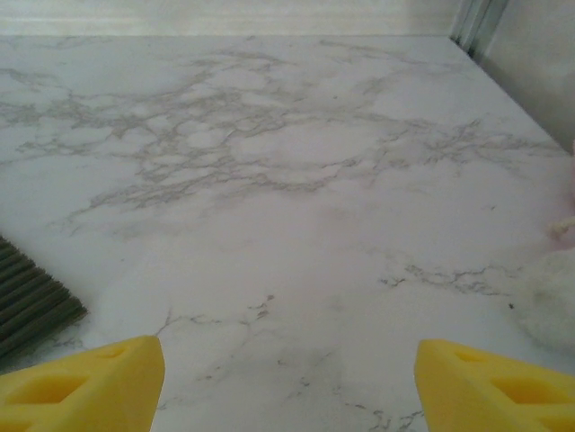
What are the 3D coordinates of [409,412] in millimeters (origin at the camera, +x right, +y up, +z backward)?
(56, -88, -160)

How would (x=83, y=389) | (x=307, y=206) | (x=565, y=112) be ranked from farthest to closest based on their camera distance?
1. (x=565, y=112)
2. (x=307, y=206)
3. (x=83, y=389)

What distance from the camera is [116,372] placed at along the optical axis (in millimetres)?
71

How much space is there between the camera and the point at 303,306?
0.192 meters

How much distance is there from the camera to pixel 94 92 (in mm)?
318

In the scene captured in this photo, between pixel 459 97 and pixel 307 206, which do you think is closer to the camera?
pixel 307 206

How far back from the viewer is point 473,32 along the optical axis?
42.7 centimetres

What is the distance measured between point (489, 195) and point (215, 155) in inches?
8.11

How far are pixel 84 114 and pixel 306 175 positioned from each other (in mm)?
196

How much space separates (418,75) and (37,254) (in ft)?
1.232

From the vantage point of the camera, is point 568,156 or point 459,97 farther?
point 459,97

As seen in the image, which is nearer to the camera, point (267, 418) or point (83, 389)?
point (83, 389)

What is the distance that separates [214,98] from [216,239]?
16.3 centimetres

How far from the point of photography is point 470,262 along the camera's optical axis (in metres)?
0.217

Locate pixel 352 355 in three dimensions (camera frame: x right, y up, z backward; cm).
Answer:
(3.3, -6.8, -17.6)

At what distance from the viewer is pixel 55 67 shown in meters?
0.342

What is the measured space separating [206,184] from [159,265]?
2.73 inches

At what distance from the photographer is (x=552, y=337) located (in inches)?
6.71

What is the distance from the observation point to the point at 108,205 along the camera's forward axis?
0.230 metres

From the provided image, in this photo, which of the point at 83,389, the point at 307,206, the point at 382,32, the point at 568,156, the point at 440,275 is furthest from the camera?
the point at 382,32

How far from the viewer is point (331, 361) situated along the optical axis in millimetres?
173

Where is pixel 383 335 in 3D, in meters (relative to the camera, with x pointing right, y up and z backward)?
(0.050, -0.060, -0.183)

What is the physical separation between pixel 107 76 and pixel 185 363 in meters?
0.294
